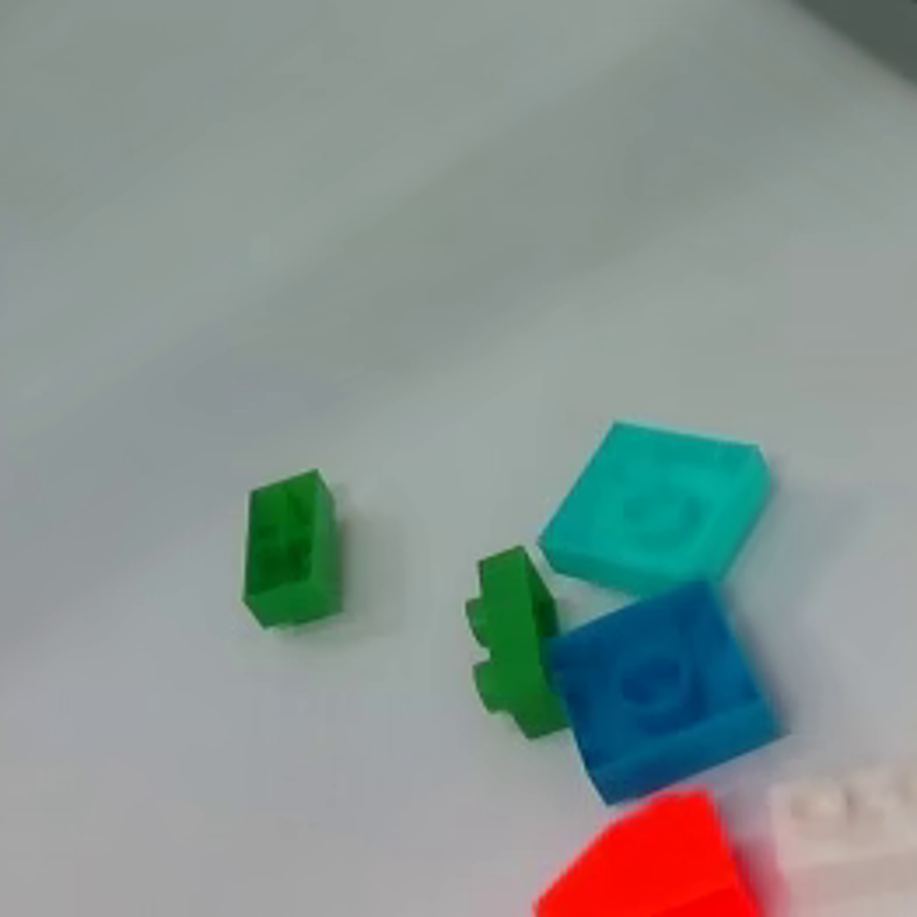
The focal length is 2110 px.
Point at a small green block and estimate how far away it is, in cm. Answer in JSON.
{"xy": [288, 519], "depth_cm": 43.3}
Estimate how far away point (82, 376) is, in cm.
53.0
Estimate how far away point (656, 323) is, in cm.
44.6
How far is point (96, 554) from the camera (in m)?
0.474
